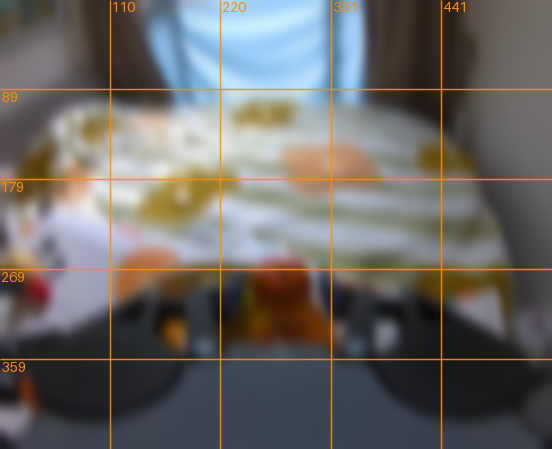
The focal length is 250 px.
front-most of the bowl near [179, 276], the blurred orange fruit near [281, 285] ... the blurred orange fruit
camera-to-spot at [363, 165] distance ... 70.9 centimeters
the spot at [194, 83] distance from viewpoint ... 144.0 centimeters
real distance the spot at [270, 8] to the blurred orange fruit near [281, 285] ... 147.6 centimeters
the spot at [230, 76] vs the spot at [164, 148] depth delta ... 46.8 centimeters
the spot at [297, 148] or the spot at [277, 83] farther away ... the spot at [277, 83]
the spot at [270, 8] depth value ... 106.9 centimeters
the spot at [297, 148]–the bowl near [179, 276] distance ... 65.8 centimeters
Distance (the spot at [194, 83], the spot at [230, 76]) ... 25.8 centimeters
